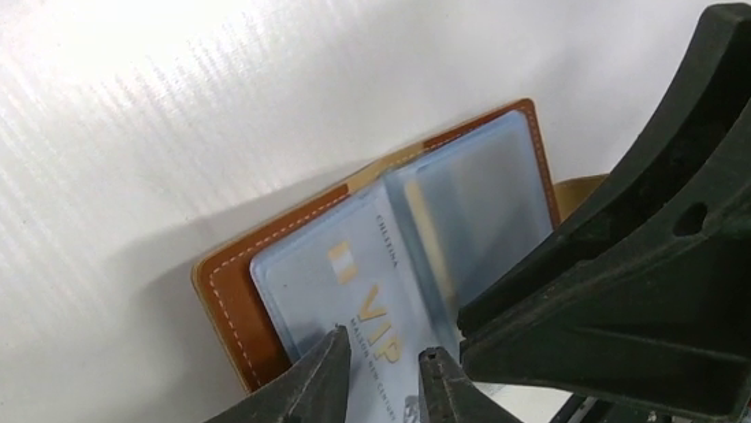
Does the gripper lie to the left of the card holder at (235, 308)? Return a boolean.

False

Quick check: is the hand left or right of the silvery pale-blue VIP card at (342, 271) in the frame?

right

